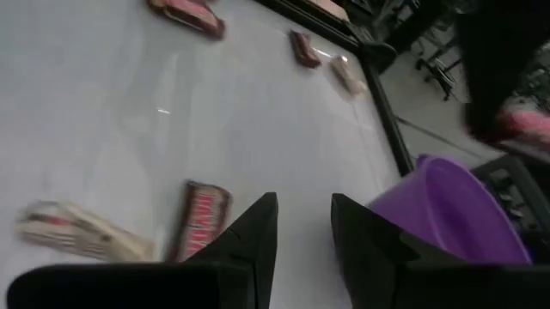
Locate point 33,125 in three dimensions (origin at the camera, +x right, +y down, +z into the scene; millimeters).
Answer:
(-170, -21, 194)

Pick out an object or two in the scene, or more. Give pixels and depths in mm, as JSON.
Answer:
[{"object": "pale twisted candy", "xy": [78, 232], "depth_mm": 167}, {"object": "brown bar", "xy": [202, 215], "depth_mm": 205}]

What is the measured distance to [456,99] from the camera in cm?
383.2

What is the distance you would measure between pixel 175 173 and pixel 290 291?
14.2cm

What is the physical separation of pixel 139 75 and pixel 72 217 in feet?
0.491

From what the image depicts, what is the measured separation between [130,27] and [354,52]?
16.90 inches

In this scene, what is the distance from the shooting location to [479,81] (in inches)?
6.94

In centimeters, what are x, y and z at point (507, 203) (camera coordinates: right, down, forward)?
(182.9, 37.9, 219.0)

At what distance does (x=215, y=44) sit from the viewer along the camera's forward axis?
1.141ft

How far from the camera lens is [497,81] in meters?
0.172

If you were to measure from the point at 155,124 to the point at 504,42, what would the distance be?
0.844 feet

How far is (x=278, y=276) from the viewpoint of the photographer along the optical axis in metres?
0.241

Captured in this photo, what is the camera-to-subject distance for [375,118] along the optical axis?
1.612ft

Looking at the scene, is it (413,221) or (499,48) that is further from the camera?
(413,221)

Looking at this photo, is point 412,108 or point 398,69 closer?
point 412,108

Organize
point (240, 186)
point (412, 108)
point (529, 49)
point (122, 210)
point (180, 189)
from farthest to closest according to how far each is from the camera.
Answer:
point (412, 108) > point (240, 186) > point (180, 189) > point (122, 210) > point (529, 49)

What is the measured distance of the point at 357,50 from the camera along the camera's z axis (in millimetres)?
568

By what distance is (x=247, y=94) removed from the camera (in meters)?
0.334
